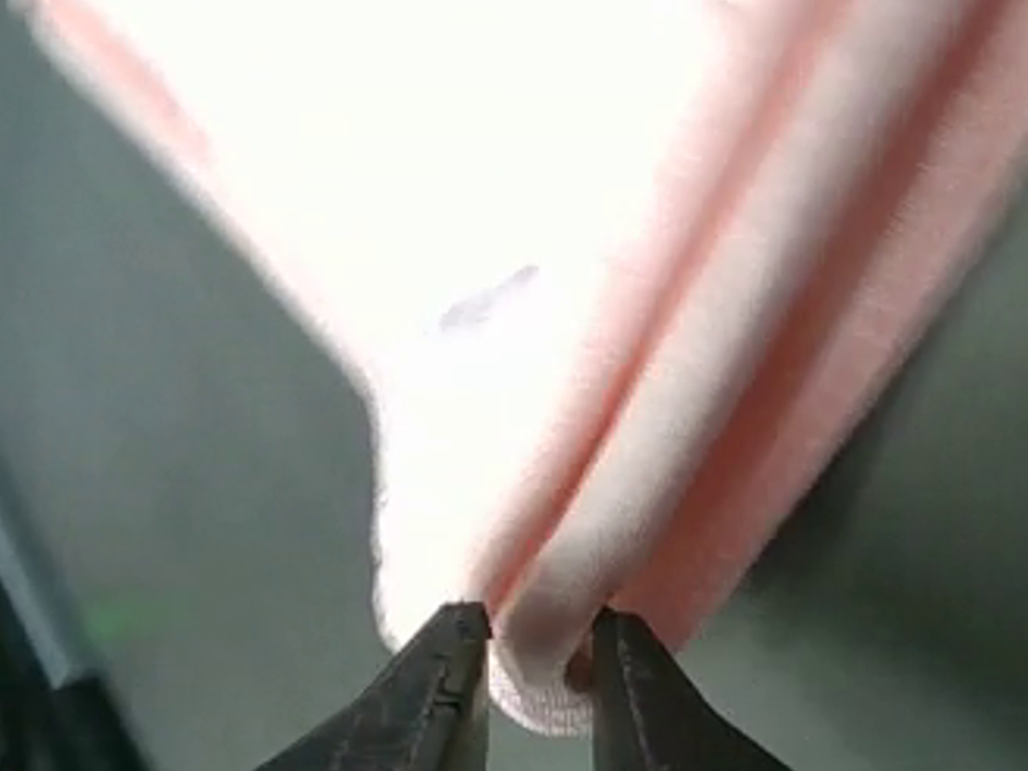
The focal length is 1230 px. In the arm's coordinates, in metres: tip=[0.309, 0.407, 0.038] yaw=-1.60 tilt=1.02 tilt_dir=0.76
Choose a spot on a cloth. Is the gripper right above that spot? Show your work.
Cloth: pixel (609, 79)
Spot straight below the gripper: (567, 625)
Gap right in the picture ~ -0.003 m
Gap up in the picture ~ 0.066 m
Picture right, in the arm's axes = (cos(yaw), sin(yaw)) = (cos(-1.60), sin(-1.60)) = (-0.029, -1.000)
Picture up, in the arm's axes = (-sin(yaw), cos(yaw)) = (1.000, -0.029)
Move = gap right * picture right + gap up * picture up = -0.003 * (-0.029, -1.000) + 0.066 * (1.000, -0.029) = (0.066, 0.001) m
New position = tip + move = (0.309, 0.407) + (0.066, 0.001) = (0.375, 0.408) m
Length of the move = sqrt(0.066**2 + 0.001**2) = 0.066 m
Lined up (within 0.02 m)? 0.066 >= 0.02, so no
